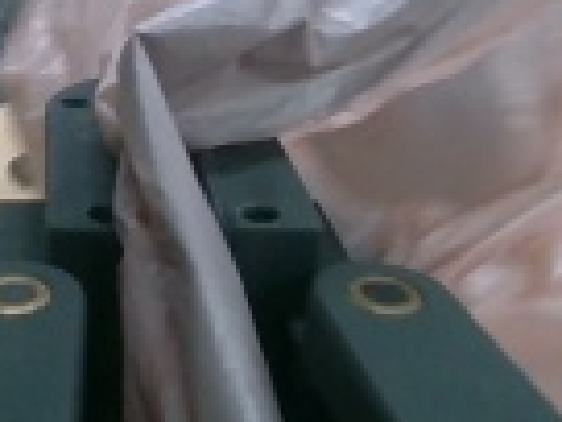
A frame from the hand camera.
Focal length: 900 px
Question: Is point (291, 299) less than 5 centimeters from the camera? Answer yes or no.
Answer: No.

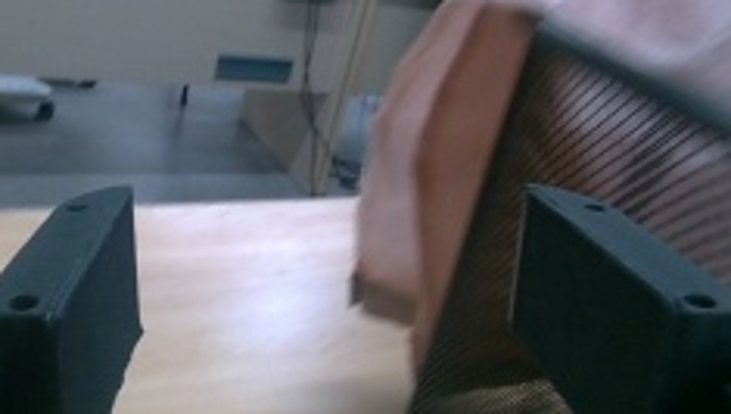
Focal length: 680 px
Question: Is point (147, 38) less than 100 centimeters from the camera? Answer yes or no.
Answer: No.

